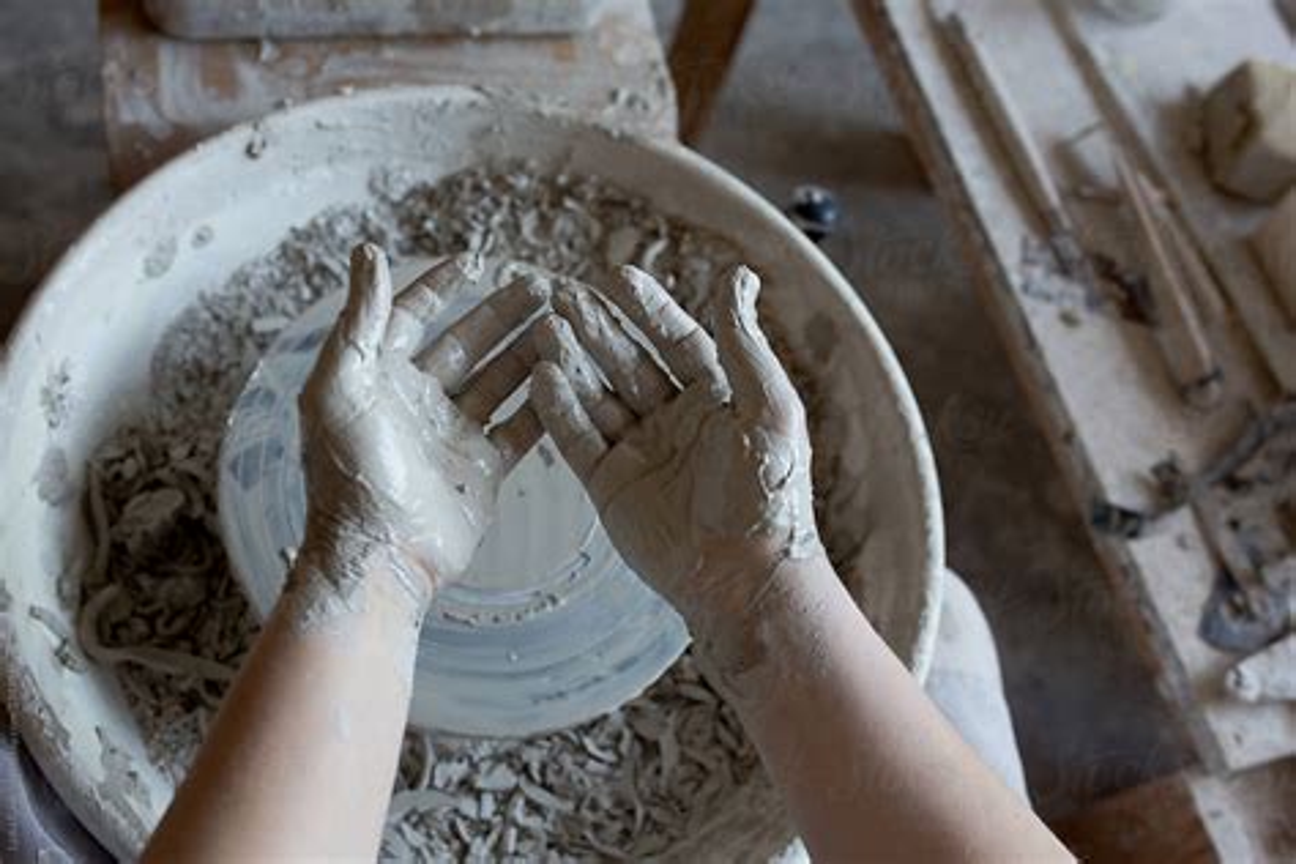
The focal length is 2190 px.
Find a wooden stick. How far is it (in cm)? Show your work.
Location: (1171, 299)
Edges: (1119, 149), (1207, 406)
Apparent size = √((1207 - 1119)² + (406 - 149)²) = 272 px
Actual size ≈ 16.4 cm
Depth = focal length × actual size / apparent size = 2190 × 16.4 / 272 = 132.0 cm
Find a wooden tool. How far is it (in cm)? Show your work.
Location: (1018, 149)
Edges: (950, 12), (1092, 285)
Apparent size = √((1092 - 950)² + (285 - 12)²) = 308 px
Actual size ≈ 19.1 cm
Depth = focal length × actual size / apparent size = 2190 × 19.1 / 308 = 135.8 cm
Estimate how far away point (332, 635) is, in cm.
90.3
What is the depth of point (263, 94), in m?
1.200
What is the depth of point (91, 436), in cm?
108.6
